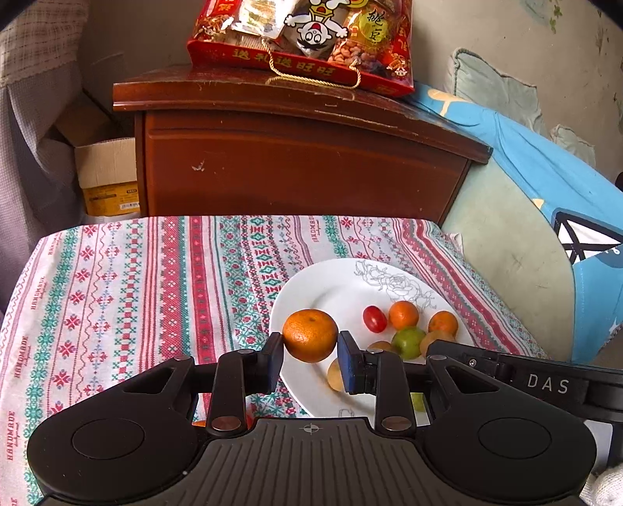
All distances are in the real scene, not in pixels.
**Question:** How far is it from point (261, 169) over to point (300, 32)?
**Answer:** 27.1 centimetres.

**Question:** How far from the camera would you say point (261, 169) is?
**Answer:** 31.3 centimetres.

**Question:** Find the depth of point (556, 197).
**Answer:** 26.4 centimetres.

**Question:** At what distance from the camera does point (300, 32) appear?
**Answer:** 35.1 centimetres.

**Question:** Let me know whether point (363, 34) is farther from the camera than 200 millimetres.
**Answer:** Yes.

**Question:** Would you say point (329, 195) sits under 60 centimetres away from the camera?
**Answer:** Yes.

